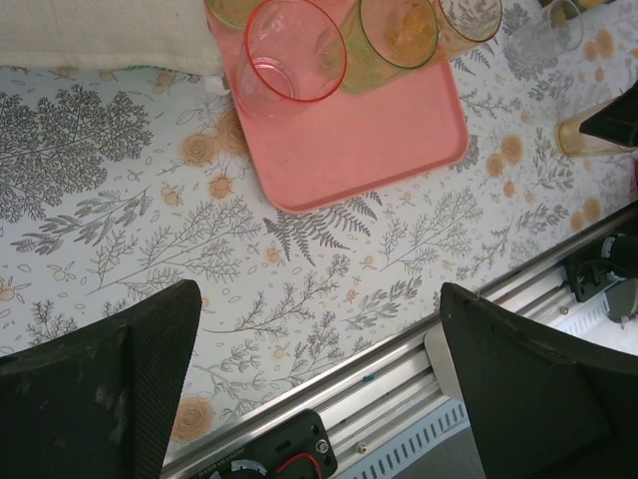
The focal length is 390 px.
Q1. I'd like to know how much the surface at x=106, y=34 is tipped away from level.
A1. Approx. 53 deg

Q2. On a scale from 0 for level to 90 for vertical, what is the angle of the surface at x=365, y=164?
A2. Approx. 0 deg

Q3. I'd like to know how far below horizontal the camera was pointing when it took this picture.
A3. Approx. 66 deg

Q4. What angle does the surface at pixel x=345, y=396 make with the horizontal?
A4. Approx. 0 deg

